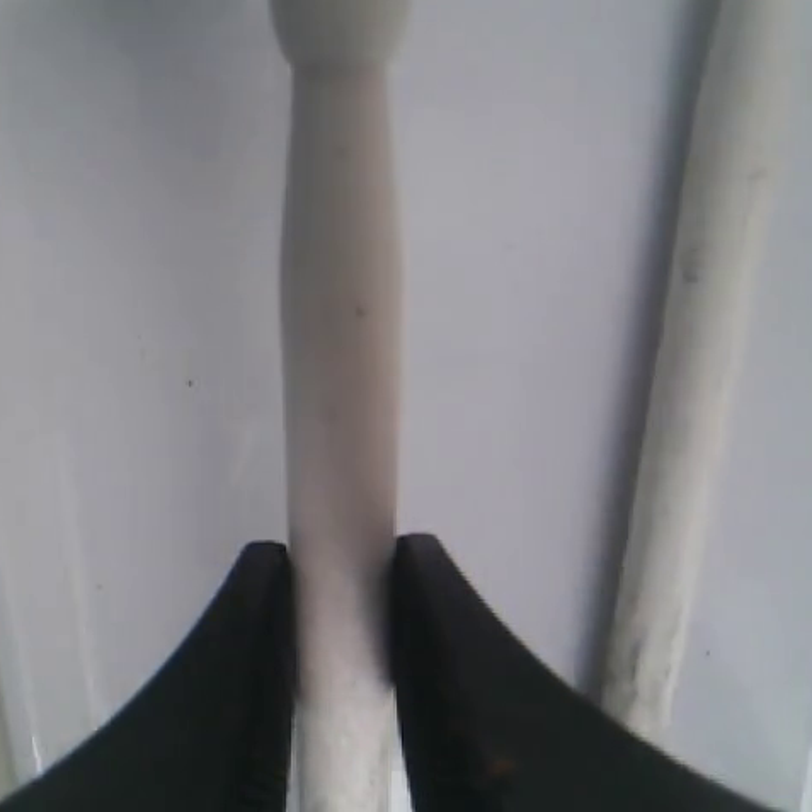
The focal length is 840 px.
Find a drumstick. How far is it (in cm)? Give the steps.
Pixel: (731, 172)
Endpoints: (658, 357), (736, 370)
Apparent size = sqrt((736 - 658)^2 + (370 - 357)^2) = 79 px
Actual size ≈ 1.6 cm
Depth = focal length * actual size / apparent size = 840 * 1.6 / 79 = 17.0 cm
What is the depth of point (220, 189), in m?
0.16
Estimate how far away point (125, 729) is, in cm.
7.4
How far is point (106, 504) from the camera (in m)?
0.17
